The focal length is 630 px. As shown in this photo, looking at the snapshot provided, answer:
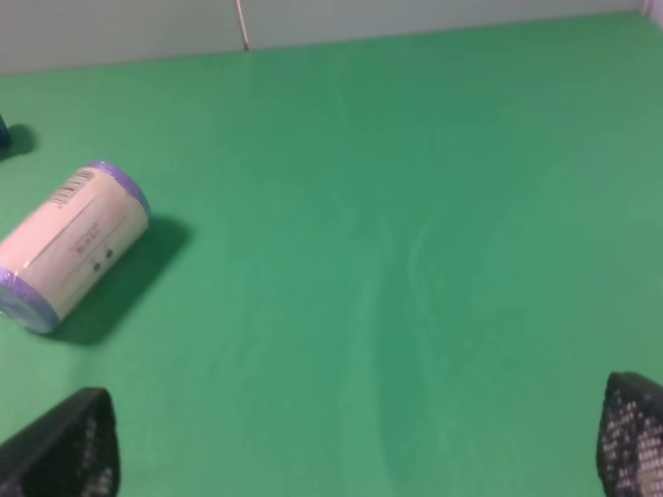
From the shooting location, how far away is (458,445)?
36.0 centimetres

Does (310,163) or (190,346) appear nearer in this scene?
(190,346)

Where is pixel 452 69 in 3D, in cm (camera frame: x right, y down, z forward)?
(11.2, -17.1, 60.1)

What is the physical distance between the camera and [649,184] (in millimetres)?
488

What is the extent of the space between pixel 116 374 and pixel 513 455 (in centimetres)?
24.6

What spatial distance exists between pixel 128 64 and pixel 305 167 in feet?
0.807

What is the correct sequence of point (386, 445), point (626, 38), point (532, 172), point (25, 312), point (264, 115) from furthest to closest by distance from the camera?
point (626, 38), point (264, 115), point (532, 172), point (25, 312), point (386, 445)

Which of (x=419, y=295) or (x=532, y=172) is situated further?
(x=532, y=172)

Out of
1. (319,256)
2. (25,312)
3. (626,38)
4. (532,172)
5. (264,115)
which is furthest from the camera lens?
(626,38)

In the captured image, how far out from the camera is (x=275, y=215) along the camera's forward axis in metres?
0.489

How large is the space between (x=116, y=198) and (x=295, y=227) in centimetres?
12.9

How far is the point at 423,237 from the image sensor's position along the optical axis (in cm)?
46.5

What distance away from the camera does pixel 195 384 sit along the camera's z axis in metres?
0.396

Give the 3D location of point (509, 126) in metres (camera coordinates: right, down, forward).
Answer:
(0.150, -0.106, 0.543)

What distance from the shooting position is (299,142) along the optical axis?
21.45 inches

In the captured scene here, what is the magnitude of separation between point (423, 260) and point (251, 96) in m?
0.250

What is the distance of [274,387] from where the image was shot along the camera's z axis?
39.1 centimetres

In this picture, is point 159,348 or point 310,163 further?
point 310,163

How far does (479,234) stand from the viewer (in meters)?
0.464

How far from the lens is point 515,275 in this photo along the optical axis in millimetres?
437

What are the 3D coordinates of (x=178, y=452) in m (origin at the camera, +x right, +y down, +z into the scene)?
(-0.090, 0.117, 0.368)

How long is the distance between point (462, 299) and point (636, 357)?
0.360 feet

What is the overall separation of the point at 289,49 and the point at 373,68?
92 mm
